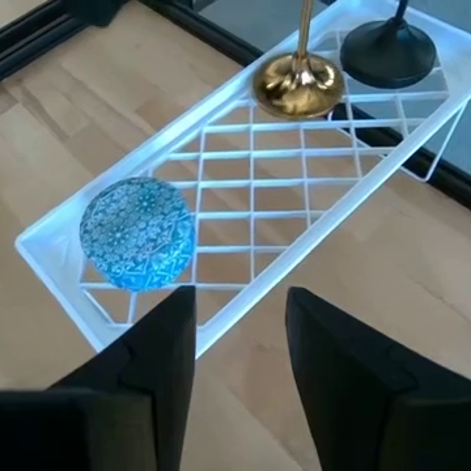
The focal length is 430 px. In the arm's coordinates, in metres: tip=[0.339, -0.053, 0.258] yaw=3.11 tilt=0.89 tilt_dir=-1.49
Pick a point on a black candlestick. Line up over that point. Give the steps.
Black candlestick: pixel (387, 52)
Where the gripper would land: (264, 423)
Offset right in the picture ≈ 0.105 m
Offset up in the picture ≈ 0.228 m
Picture right, in the arm's axes = (cos(yaw), sin(yaw)) = (cos(3.11), sin(3.11)) = (-1.000, 0.032)
Picture up, in the arm's axes = (-sin(yaw), cos(yaw)) = (-0.032, -1.000)
Move = offset right * picture right + offset up * picture up = 0.105 * (-1.000, 0.032) + 0.228 * (-0.032, -1.000) = (-0.112, -0.225) m
New position = tip + move = (0.339, -0.053) + (-0.112, -0.225) = (0.227, -0.278) m
Length of the move = sqrt((-0.112)^2 + (-0.225)^2) = 0.251 m
Lined up to begin with (within 0.02 m)? 0.251 >= 0.02, so no
